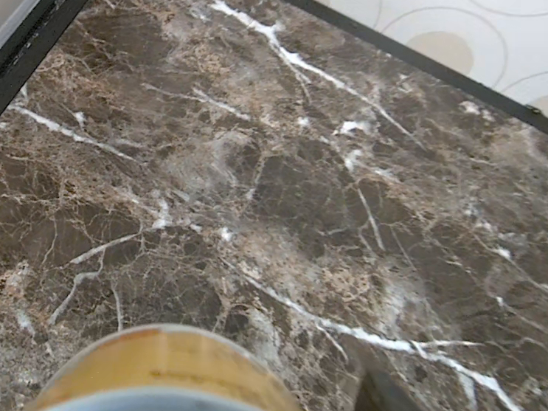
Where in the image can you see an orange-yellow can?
[171, 368]

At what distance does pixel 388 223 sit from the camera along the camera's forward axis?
0.38m

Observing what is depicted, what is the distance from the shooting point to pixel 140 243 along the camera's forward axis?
0.31 meters

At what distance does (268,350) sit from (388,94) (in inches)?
8.36

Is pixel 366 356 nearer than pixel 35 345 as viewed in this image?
No

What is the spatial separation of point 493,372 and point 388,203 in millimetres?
111

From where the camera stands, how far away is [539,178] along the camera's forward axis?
0.43 meters

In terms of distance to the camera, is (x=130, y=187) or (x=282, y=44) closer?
(x=130, y=187)

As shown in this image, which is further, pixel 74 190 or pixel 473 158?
pixel 473 158

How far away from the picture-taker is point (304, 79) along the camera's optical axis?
395 mm

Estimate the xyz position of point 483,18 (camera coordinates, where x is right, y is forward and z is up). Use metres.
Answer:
(0.164, 0.430, 0.144)

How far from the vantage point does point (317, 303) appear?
1.115ft

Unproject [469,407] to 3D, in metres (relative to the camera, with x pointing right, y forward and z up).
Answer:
(0.110, 0.353, -0.108)

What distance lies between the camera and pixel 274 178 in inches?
14.09

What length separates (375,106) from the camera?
1.339 feet

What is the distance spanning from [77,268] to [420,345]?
21.7cm

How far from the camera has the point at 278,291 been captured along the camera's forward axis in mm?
334

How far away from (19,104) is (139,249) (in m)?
0.13
